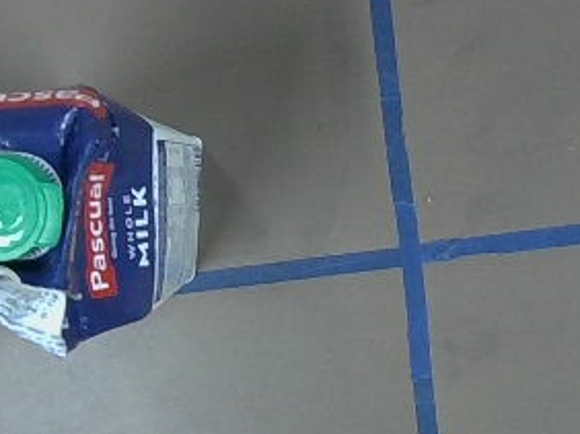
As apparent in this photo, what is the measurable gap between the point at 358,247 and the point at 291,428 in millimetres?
98

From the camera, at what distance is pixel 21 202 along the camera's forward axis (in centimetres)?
33.0

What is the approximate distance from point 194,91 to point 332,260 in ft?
0.347

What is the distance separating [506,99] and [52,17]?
0.222 metres

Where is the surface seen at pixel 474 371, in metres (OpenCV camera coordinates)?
(0.092, 0.077, 0.473)

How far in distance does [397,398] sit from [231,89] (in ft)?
0.569

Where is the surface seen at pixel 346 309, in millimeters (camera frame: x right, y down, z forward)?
(28, 46, 473)

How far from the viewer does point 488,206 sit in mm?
467

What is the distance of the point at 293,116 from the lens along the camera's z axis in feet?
1.531

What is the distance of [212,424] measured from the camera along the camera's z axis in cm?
47.9

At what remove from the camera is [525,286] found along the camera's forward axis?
1.540ft

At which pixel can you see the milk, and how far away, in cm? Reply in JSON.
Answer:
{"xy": [58, 214], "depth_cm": 33.6}

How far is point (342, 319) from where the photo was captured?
18.64 inches

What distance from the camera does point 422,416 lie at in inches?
18.73

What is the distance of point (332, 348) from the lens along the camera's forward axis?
47.5cm
